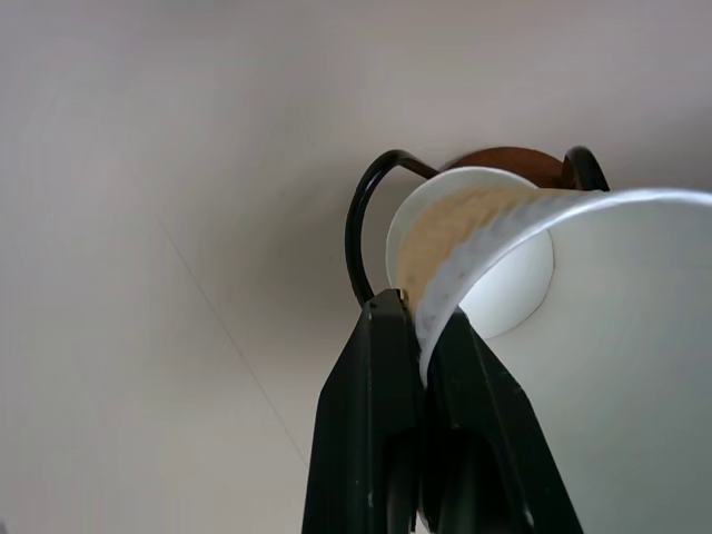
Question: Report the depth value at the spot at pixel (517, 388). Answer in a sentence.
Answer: Relative to the camera, the spot at pixel (517, 388) sits at a depth of 6.3 centimeters.

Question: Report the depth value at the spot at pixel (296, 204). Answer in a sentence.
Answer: Relative to the camera, the spot at pixel (296, 204) sits at a depth of 32.2 centimeters.

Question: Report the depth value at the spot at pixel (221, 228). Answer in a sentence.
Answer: Relative to the camera, the spot at pixel (221, 228) sits at a depth of 34.9 centimeters.

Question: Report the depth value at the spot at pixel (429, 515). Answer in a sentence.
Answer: Relative to the camera, the spot at pixel (429, 515) sits at a depth of 6.8 centimeters.

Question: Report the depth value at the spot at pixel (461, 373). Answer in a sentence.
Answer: Relative to the camera, the spot at pixel (461, 373) sits at a depth of 6.4 centimeters.

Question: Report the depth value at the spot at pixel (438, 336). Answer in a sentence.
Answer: Relative to the camera, the spot at pixel (438, 336) sits at a depth of 6.8 centimeters.

